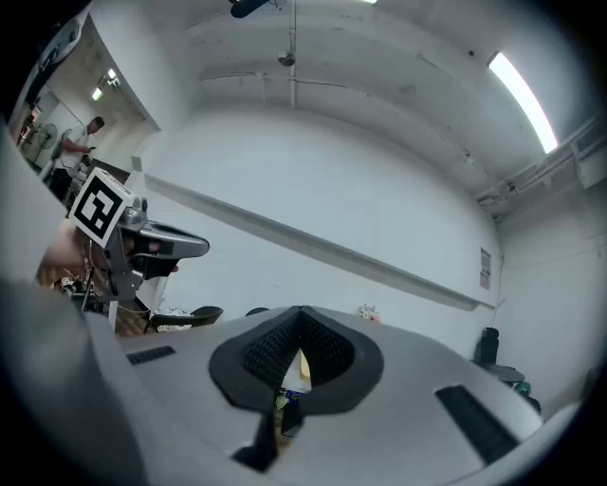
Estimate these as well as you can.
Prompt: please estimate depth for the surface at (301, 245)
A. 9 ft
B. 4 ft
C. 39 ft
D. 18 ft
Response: B.

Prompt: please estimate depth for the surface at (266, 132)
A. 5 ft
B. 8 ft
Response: A.

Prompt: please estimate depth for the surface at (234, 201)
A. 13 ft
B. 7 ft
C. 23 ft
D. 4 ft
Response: D.

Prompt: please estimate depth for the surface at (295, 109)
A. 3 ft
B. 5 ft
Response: B.

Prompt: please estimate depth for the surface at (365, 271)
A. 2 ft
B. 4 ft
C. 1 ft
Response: B.

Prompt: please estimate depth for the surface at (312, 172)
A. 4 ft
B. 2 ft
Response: A.

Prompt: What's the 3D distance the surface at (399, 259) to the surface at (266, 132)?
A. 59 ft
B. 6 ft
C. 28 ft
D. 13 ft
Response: B.

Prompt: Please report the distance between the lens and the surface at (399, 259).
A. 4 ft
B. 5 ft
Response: A.

